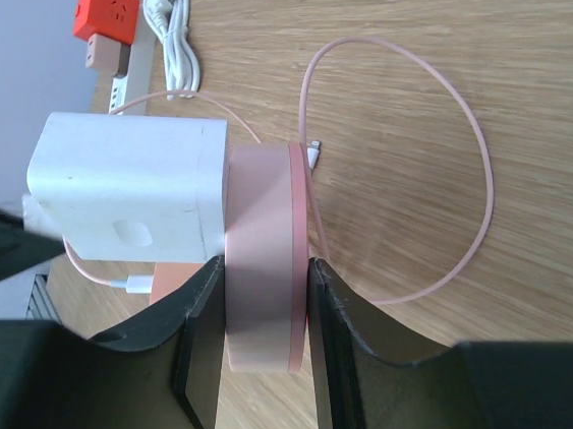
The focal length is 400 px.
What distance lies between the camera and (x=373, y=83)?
27.4cm

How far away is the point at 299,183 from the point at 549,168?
13.6cm

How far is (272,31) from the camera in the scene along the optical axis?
359 mm

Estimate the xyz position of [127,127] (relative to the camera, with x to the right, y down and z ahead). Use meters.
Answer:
(-0.050, -0.027, 0.124)

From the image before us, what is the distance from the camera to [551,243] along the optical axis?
190mm

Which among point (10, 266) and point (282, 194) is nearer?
point (282, 194)

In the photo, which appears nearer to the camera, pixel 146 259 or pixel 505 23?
pixel 146 259

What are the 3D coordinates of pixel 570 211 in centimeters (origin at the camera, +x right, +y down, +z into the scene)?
(13.1, -0.1, 18.6)

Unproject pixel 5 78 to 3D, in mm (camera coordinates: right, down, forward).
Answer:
(-466, -226, 645)

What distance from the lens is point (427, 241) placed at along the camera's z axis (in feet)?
0.76

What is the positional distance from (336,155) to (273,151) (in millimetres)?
151

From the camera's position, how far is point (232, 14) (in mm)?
408

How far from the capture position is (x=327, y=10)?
12.35 inches

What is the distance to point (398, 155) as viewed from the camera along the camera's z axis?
0.25 meters

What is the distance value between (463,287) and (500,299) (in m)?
0.02

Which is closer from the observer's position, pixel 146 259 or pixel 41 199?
pixel 41 199

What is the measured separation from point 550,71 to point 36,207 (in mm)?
392

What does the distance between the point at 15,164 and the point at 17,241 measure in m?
0.44

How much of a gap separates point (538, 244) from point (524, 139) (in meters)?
0.05

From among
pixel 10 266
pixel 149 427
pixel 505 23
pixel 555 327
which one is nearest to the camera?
pixel 149 427

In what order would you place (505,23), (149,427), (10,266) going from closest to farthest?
(149,427)
(505,23)
(10,266)

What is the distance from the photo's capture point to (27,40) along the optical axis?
0.65 meters

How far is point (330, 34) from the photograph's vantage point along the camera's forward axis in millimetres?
309
